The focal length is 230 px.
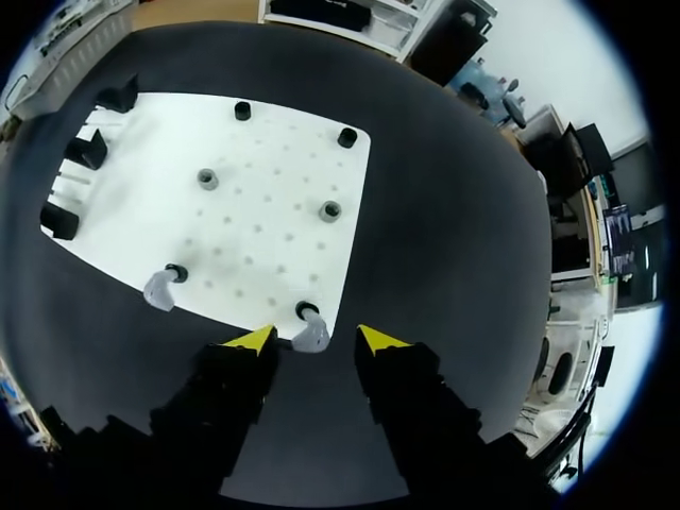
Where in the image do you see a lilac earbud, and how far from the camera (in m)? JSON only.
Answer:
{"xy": [309, 340], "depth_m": 0.096}

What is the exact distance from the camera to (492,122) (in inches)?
55.32

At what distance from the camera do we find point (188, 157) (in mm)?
127

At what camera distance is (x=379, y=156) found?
0.168m

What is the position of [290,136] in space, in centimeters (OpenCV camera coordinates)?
(-2.5, -8.0, 14.6)

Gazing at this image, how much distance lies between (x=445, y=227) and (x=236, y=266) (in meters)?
0.164

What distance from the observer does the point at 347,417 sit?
0.422 ft

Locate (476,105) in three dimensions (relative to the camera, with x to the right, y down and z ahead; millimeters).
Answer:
(1157, -1095, 1171)

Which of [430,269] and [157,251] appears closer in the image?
[157,251]

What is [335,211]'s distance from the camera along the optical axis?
0.442 feet

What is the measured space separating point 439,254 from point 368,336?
110mm

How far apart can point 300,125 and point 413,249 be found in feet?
0.413

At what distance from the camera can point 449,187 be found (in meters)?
0.182

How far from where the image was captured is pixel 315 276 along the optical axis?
135 mm

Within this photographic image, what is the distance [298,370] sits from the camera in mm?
128

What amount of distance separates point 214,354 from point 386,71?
30.1 centimetres

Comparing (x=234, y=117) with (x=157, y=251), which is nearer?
(x=157, y=251)
